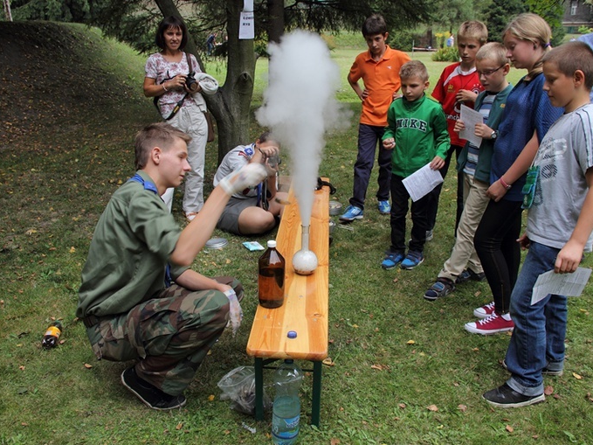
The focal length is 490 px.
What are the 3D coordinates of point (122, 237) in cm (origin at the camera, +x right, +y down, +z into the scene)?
(-96, 8, 274)

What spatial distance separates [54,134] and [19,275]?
237 inches

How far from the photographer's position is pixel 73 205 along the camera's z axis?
20.9ft

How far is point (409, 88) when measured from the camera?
4.52 m

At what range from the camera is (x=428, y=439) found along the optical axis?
283cm

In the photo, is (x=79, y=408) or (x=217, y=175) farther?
(x=217, y=175)

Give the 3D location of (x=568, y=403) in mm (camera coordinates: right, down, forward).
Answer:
(1723, 1147, 3087)

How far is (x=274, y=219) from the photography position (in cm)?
566

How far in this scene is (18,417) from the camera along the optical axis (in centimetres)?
294

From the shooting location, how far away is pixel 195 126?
5.65 m

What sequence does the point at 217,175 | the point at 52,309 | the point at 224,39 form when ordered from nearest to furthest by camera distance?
1. the point at 52,309
2. the point at 217,175
3. the point at 224,39

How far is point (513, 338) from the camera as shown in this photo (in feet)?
10.0

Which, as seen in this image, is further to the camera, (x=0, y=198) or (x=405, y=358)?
(x=0, y=198)

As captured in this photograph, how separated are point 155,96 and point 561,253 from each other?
4526 mm

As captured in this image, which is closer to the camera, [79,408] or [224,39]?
[79,408]

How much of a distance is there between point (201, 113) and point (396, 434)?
4.16 meters

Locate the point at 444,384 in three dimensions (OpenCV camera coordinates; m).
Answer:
(0.99, 1.09, 3.29)

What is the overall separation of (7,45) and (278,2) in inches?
331

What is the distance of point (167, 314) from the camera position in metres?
2.76

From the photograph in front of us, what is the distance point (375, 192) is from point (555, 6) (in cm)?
694

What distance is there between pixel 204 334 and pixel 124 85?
12.9 metres

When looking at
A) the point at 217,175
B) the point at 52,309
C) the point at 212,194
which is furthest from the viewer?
the point at 217,175

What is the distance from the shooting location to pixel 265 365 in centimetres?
305
